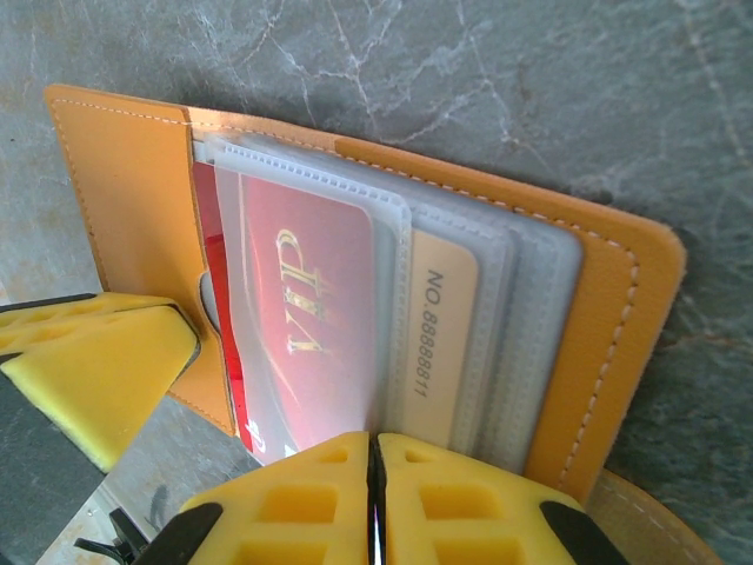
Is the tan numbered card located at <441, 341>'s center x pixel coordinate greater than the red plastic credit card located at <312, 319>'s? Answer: yes
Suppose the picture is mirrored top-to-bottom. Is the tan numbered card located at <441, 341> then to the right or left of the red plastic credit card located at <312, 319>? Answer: right
